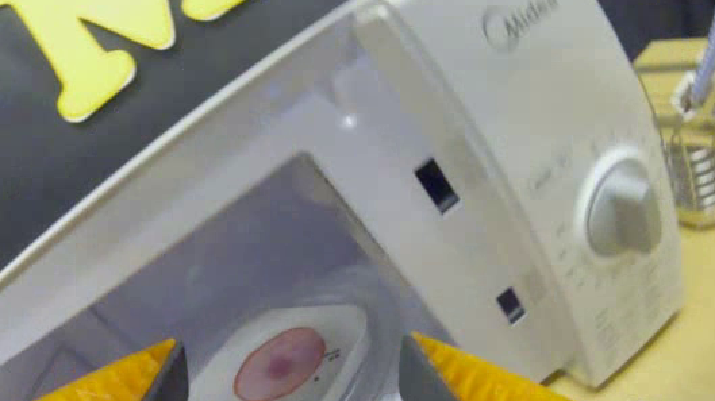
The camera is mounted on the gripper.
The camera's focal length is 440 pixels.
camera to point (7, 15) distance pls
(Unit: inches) From the lens, point (7, 15) is about 14 in away.
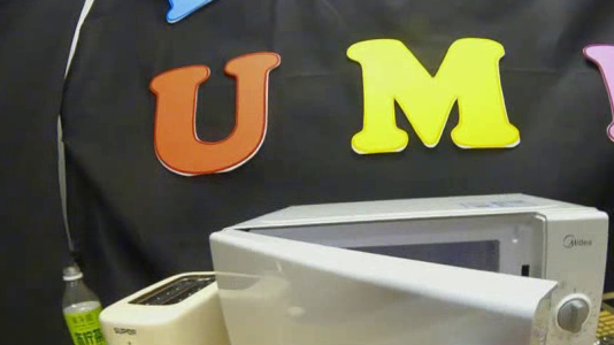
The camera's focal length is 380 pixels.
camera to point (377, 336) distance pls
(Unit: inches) From the lens, point (377, 336) is about 6 in away.
